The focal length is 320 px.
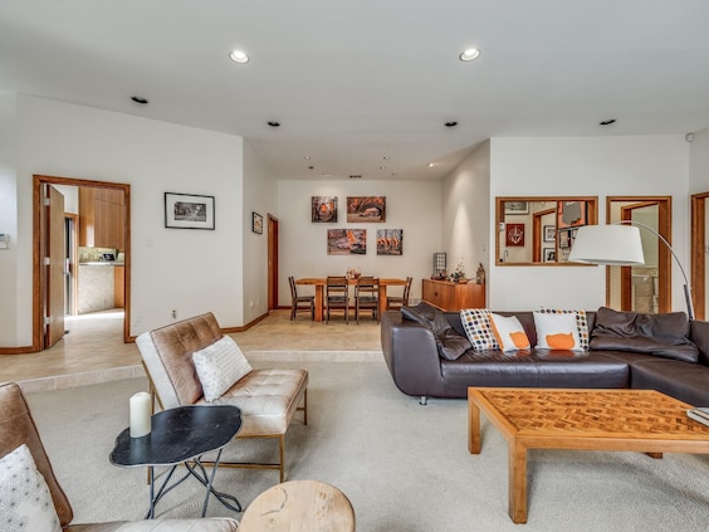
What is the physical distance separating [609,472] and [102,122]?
19.0 feet

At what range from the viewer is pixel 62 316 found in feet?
14.1

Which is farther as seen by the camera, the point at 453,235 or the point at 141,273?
the point at 453,235

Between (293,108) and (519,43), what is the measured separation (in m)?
2.39

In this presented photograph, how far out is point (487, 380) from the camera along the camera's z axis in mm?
2639

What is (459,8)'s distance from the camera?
2298 millimetres

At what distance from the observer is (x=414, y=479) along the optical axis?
69.4 inches

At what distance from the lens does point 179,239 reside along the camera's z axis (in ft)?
14.4

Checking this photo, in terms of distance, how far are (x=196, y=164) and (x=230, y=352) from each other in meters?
3.36

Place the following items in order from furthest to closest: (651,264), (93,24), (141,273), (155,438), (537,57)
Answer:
(651,264) > (141,273) > (537,57) > (93,24) > (155,438)

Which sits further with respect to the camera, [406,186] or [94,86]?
[406,186]

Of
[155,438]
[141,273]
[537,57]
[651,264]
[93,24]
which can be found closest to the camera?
[155,438]

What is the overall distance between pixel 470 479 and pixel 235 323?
151 inches

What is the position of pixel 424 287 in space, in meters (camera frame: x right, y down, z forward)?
(1.53, 0.47, 7.13)

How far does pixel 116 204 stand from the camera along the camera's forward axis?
250 inches

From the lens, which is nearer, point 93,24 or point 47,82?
point 93,24

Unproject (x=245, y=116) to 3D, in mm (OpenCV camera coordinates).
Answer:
(-1376, -1890, 4018)

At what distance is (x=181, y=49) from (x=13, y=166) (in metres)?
2.58

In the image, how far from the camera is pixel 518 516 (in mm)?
1477

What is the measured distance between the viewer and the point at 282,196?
726 cm

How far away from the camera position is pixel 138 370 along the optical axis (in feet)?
10.7

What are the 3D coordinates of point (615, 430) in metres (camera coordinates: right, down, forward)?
(1.26, 0.79, 1.58)

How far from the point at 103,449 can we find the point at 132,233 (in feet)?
9.82
